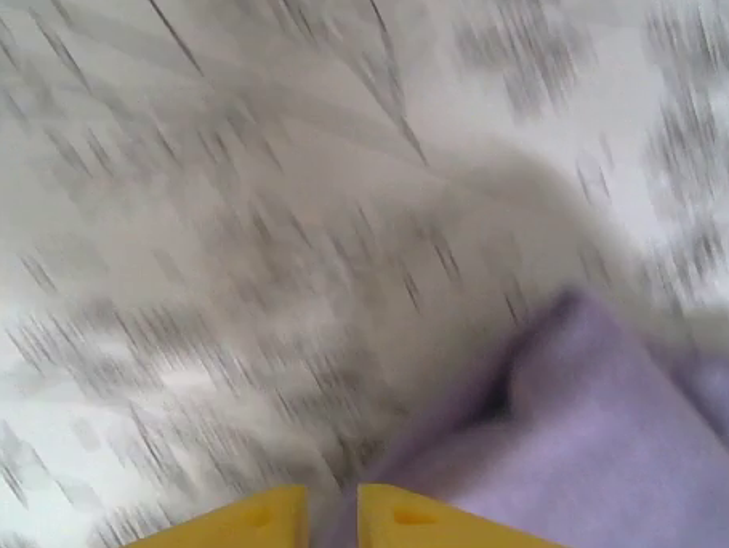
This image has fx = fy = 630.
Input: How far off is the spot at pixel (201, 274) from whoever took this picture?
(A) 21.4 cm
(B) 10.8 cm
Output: B
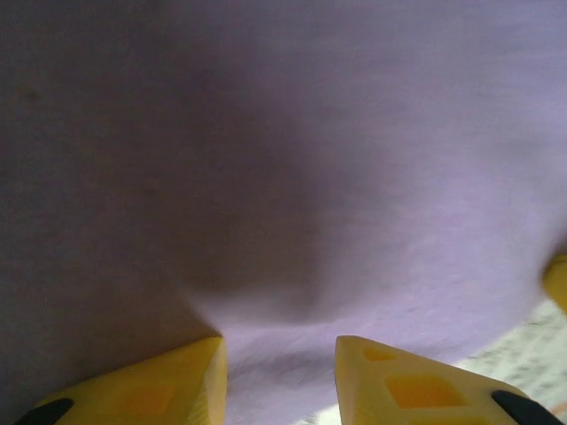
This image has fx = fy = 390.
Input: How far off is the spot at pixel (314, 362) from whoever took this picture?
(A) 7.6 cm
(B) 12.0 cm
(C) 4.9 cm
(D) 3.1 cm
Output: B
